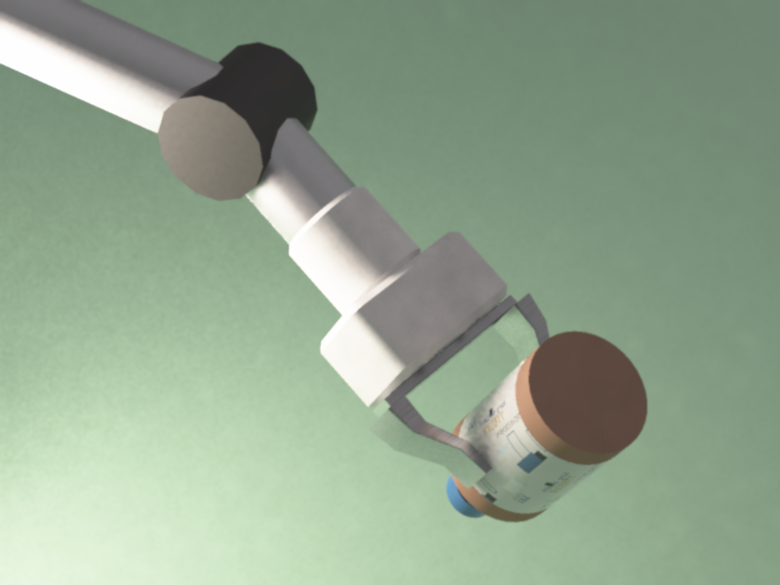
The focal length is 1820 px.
Which sits closer to the camera, the bottle at 550,426 or point 468,13, in this frame? the bottle at 550,426
distance from camera to point 19,474? 127.3 centimeters
Looking at this photo, what's the depth of point 271,58? 97.6 centimeters
How far from the camera would you say point 294,174 is? 95.1 centimeters
does point 68,363 sit further than 58 centimeters away from the lens
Reply YES or NO. YES
